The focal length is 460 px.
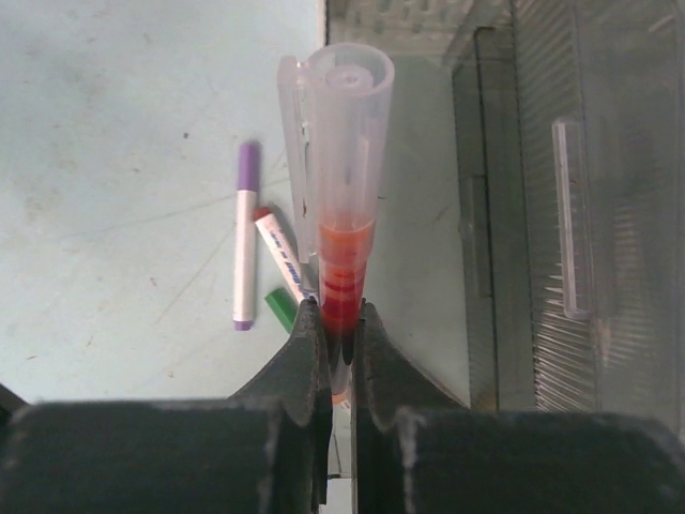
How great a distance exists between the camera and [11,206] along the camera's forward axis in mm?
308

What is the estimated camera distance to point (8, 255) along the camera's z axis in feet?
1.008

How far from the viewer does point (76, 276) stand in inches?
12.14

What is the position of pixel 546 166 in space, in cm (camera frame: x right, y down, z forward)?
(7.7, -3.4, 17.4)

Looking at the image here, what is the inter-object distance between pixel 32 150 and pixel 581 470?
0.367 meters

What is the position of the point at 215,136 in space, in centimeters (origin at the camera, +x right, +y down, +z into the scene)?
(-8.6, -8.1, 31.3)

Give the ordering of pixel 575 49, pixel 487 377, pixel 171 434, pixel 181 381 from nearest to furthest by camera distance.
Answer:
1. pixel 171 434
2. pixel 575 49
3. pixel 487 377
4. pixel 181 381

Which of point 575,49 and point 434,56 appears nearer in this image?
point 575,49

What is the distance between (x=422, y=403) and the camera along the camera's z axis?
0.074 meters

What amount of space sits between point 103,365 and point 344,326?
0.838 feet

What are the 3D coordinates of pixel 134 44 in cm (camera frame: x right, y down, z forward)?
(-14.1, -14.4, 31.2)

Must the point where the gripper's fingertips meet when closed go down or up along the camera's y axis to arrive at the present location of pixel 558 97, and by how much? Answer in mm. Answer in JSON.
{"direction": "up", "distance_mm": 75}

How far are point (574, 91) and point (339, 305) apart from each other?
0.116 m

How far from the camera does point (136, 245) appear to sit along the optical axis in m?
0.310

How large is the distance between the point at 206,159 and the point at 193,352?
0.131 meters

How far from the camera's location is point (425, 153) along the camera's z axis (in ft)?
1.039

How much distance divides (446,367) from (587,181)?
7.44 inches

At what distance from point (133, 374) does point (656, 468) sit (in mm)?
328

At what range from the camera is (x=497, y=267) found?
25.5 centimetres

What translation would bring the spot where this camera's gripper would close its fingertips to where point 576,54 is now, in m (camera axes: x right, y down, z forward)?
(0.082, -0.088, 0.010)

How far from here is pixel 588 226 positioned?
0.509ft

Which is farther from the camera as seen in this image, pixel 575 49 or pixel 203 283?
pixel 203 283

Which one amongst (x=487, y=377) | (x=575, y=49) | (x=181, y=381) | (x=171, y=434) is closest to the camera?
(x=171, y=434)

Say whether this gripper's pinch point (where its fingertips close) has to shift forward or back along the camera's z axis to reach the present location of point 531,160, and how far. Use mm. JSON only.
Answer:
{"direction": "forward", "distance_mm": 43}

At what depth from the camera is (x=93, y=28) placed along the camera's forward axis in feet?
1.021

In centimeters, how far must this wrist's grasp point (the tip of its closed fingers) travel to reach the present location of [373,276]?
16.6
